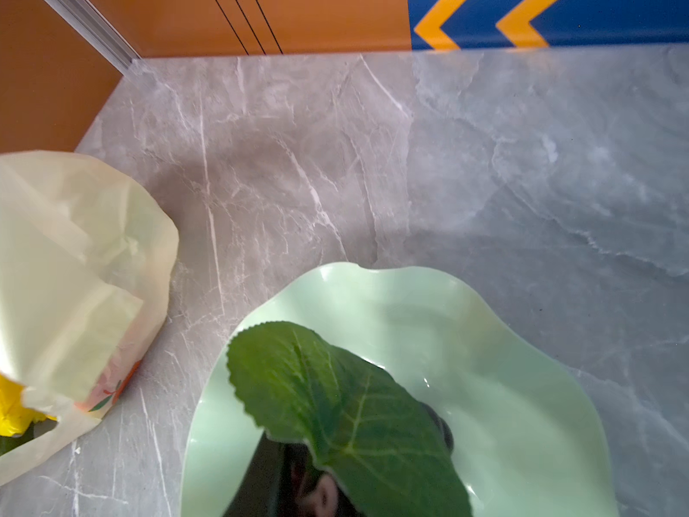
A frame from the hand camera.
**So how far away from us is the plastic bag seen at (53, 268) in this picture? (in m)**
0.116 m

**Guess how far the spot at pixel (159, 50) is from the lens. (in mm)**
537 mm

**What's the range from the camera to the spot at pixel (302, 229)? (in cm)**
29.0 cm

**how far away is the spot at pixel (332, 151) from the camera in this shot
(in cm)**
31.1 cm

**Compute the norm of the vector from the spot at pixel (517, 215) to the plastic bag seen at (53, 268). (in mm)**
287 mm

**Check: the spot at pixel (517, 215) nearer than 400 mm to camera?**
Yes

